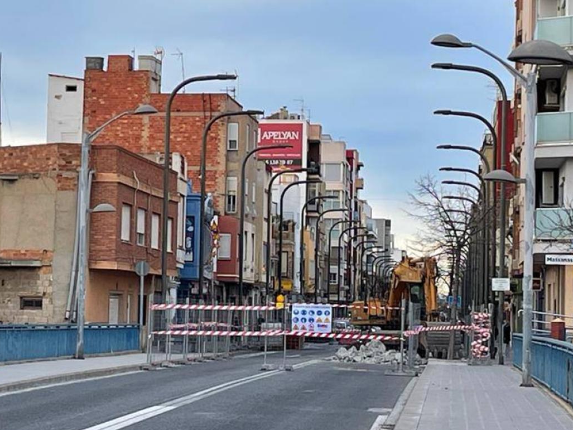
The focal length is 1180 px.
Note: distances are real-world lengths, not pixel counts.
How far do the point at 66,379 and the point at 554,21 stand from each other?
21.2 m

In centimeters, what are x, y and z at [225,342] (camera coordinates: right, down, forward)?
(-203, 419, 3880)

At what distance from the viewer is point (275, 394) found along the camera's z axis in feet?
65.4

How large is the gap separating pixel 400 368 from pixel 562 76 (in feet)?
49.3

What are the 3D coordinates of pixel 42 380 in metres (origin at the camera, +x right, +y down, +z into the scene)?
(-4.52, 3.06, 21.80)

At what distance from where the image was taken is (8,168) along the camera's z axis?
136 feet

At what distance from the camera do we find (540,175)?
4076 cm

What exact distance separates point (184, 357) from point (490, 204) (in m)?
22.7

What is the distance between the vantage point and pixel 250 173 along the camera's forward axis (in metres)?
70.7

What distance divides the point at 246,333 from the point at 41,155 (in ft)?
39.7

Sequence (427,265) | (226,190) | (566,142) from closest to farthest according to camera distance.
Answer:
(566,142), (427,265), (226,190)

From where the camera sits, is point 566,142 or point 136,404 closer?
point 136,404

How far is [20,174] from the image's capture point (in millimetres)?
40967

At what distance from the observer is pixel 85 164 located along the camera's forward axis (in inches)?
1173

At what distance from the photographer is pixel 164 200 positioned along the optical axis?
35319mm

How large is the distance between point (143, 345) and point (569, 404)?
21.8m

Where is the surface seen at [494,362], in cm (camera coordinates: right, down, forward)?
(656, 463, 3697)

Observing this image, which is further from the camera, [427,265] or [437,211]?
[437,211]

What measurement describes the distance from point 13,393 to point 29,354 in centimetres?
872

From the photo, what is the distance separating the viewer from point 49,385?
21.7m

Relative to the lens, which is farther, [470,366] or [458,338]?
[458,338]

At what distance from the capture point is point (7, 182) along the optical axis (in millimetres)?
41128

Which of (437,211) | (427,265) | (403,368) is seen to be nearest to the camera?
(403,368)
